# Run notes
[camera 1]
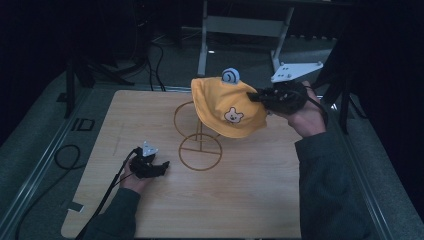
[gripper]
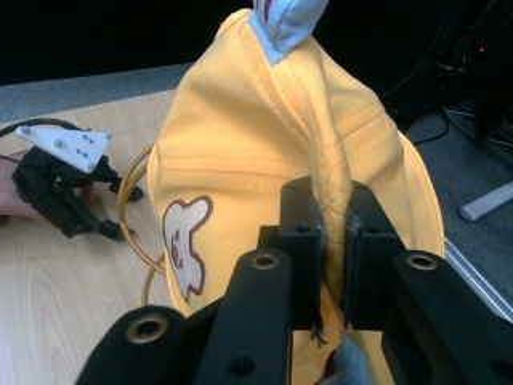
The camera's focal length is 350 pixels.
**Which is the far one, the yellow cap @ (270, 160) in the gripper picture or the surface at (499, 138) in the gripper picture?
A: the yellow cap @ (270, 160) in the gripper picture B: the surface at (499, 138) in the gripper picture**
B

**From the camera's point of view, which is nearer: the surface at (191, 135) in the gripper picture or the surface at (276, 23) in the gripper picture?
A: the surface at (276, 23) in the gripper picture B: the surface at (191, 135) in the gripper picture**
A

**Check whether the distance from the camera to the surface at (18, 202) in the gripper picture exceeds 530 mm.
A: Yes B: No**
B

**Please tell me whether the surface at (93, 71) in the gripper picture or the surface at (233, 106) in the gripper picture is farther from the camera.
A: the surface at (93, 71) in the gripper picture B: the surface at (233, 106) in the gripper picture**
A

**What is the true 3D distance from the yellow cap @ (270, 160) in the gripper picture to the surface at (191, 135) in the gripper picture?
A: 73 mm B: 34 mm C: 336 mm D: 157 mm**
B

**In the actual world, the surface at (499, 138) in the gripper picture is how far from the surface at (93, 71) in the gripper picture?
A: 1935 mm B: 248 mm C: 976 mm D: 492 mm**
A

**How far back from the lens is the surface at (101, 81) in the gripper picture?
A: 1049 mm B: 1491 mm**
B

